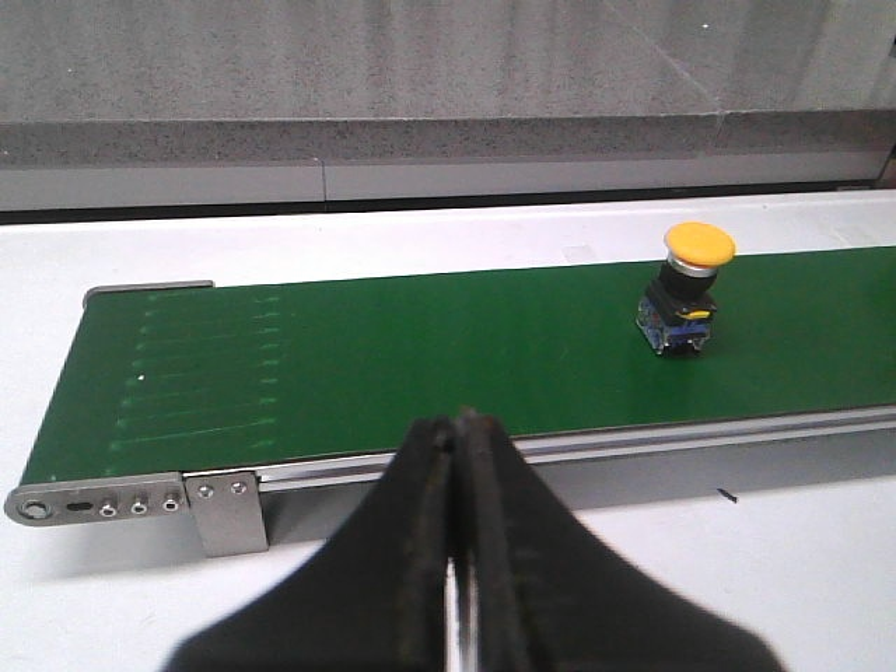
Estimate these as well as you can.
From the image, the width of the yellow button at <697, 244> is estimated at 0.036 m.
